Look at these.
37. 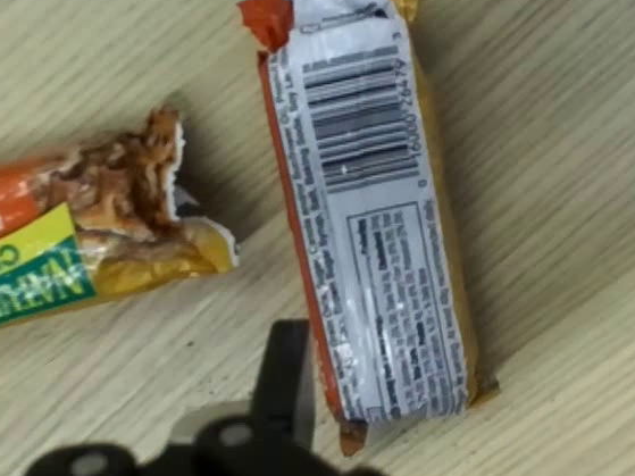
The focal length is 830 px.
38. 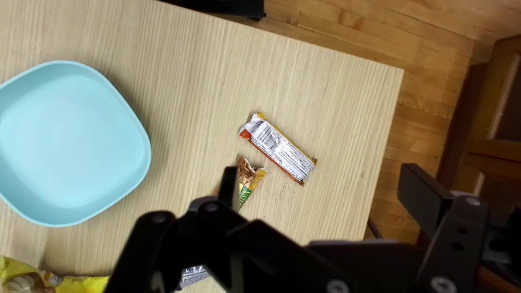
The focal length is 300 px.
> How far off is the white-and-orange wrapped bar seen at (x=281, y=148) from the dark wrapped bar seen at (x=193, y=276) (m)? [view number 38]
The distance is about 0.224 m.
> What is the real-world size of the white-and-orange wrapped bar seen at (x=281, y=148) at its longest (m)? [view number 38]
It's 0.116 m long.
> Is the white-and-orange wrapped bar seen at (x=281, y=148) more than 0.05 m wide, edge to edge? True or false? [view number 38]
False.
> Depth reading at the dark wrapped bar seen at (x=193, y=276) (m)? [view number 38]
Approximately 0.428 m.
